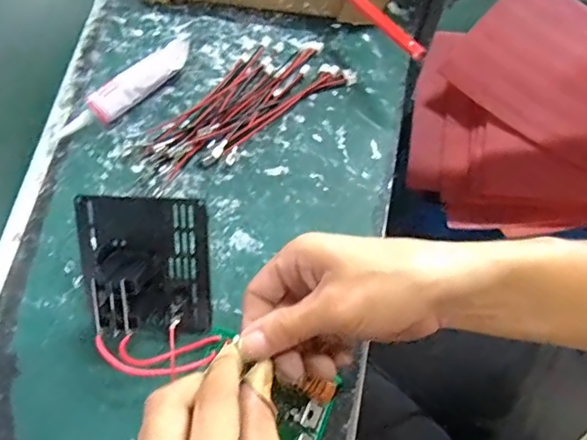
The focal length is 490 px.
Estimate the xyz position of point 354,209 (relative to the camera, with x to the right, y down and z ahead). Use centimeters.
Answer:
(4.6, -0.8, 37.7)

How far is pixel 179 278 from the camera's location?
13.04 inches

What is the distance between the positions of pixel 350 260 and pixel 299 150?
0.502 feet

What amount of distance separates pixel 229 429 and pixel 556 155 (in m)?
0.803

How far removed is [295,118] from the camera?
0.403 metres

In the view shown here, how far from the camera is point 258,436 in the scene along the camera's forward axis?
234 mm

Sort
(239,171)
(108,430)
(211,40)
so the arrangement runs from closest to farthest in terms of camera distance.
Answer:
(108,430) → (239,171) → (211,40)

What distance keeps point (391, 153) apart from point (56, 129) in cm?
27.8

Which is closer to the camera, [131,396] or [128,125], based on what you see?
[131,396]

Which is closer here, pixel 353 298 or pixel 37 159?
pixel 353 298

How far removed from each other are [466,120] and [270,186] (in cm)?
66.1

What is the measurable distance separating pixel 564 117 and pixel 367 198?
0.721 m

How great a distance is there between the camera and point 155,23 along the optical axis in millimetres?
435

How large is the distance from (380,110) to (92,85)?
0.801ft

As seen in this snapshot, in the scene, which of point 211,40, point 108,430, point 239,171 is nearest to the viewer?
point 108,430

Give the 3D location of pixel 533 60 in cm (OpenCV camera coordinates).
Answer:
(44.6, -29.8, 92.7)

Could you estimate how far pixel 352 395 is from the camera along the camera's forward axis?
338 millimetres

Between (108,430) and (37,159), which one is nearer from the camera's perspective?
(108,430)

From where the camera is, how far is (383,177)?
0.386 metres

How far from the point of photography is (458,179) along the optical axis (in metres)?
0.892

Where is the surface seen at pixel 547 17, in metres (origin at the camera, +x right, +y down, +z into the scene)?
(0.459, -0.366, 0.904)

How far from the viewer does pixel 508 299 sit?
0.278 meters

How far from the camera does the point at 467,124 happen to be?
0.929m
